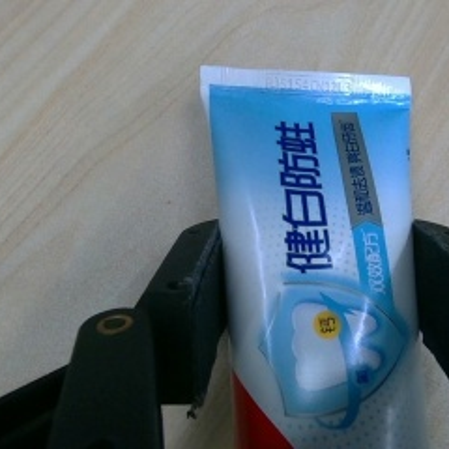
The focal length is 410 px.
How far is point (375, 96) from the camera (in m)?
0.095
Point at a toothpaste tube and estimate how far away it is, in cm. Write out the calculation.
Position in the image: (311, 128)
Endpoints: (225, 261), (410, 253)
Size in the image = sqrt((410 - 225)^2 + (261 - 253)^2) = 185 px
Real size ≈ 3.9 cm
Distance from the camera = focal length * real size / size in the image = 410 * 3.9 / 185 = 8.6 cm
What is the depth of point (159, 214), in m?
0.115
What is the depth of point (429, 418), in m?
0.104
